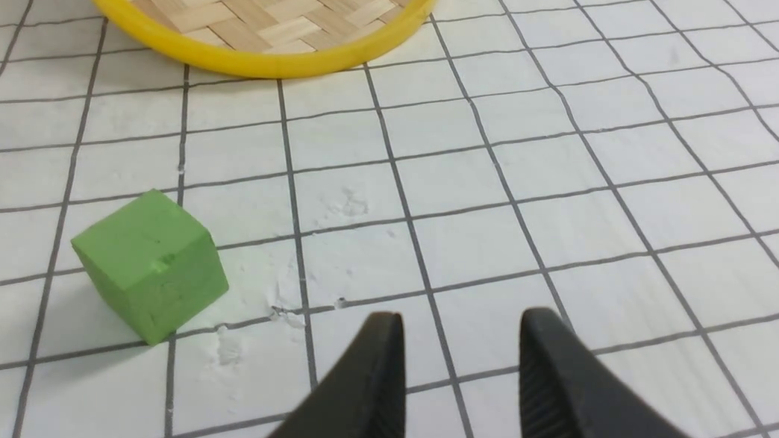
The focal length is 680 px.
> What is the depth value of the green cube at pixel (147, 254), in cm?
23.0 cm
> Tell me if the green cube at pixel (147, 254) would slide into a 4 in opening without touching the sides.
Yes
